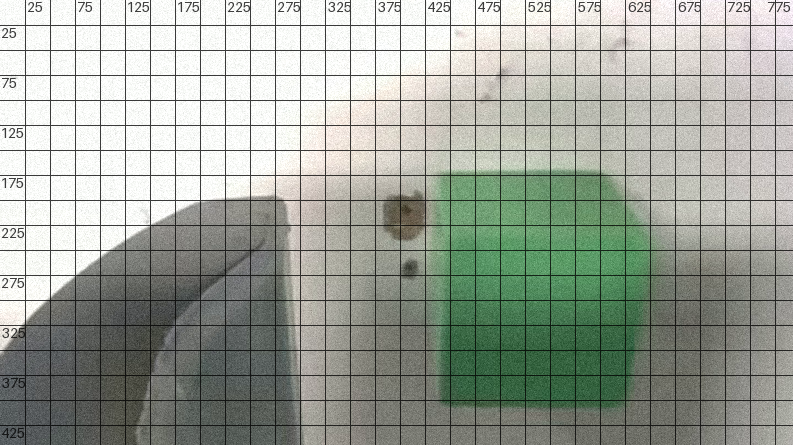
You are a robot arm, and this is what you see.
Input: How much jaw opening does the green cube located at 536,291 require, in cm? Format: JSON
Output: {"result_cm": 4.0}
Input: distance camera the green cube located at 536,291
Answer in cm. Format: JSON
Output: {"result_cm": 16.9}
